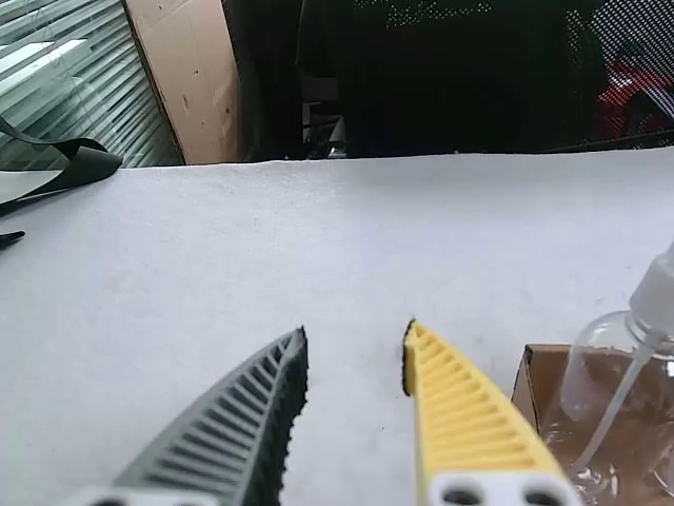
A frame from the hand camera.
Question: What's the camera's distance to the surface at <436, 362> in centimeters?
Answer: Its depth is about 10.1 cm.

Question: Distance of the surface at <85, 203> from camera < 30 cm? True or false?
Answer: False

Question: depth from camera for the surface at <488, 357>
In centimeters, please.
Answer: Looks like 27.2 cm.

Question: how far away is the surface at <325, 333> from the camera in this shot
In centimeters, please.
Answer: Around 29.4 cm.

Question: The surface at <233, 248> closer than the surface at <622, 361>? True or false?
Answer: False

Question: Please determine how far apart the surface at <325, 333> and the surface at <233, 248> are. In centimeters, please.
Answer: Around 11.8 cm, point to point.

